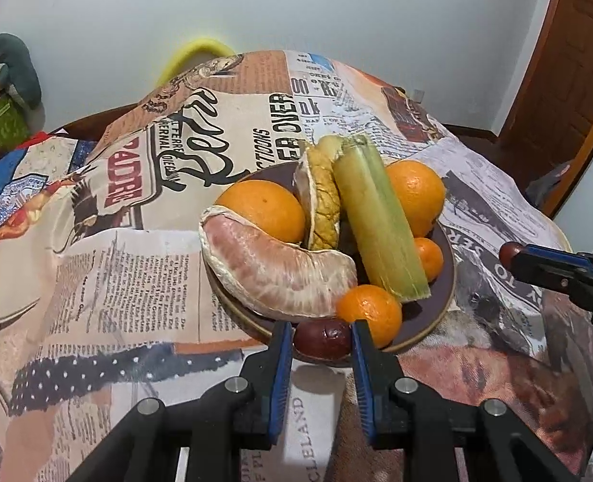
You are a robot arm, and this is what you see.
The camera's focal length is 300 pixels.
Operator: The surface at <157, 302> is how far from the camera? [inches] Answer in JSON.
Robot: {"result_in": 6.8}
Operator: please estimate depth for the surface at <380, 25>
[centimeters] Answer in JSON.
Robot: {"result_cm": 119.8}
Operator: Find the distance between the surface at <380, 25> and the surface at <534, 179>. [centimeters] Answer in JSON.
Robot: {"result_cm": 147.5}
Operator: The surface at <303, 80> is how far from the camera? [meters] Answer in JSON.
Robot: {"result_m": 0.509}
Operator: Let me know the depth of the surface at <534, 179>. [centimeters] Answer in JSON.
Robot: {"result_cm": 156.0}
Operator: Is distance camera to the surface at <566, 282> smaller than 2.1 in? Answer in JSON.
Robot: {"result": false}
